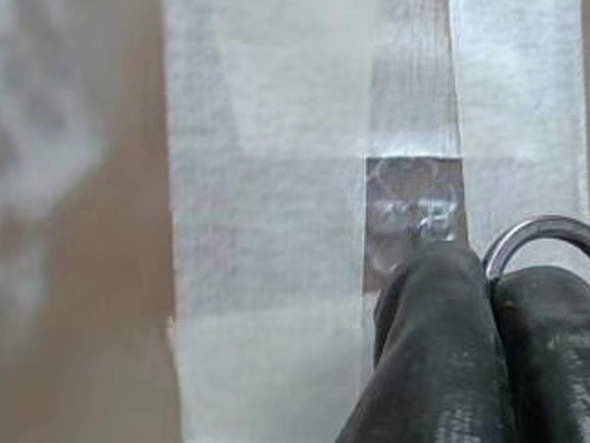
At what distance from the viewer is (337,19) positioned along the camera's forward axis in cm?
12.7

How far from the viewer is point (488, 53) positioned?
0.461 feet

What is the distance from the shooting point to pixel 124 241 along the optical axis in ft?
0.38

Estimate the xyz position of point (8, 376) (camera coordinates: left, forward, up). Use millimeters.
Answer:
(41, 111, -23)

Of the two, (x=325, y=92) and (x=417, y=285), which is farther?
(x=325, y=92)

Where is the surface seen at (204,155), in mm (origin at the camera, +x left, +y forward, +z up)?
(14, 121, 10)

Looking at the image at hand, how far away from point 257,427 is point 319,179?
45mm

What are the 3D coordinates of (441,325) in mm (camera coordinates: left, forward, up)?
(-15, 72, -10)

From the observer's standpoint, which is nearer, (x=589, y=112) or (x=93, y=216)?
(x=93, y=216)

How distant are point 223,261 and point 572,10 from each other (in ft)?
0.29

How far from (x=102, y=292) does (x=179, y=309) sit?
12mm

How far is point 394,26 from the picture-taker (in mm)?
131

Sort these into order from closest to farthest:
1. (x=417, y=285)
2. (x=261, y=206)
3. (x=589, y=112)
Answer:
(x=417, y=285) < (x=261, y=206) < (x=589, y=112)

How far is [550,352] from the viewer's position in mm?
66

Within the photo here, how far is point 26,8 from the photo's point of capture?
0.11 m

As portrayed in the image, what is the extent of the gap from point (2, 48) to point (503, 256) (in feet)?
0.27

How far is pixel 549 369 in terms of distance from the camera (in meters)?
0.06

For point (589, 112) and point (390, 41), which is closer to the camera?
point (390, 41)

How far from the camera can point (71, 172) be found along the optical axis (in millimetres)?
113

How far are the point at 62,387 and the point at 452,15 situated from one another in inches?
3.64

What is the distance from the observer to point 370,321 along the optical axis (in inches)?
5.32

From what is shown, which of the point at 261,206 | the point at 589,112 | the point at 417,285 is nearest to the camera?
the point at 417,285
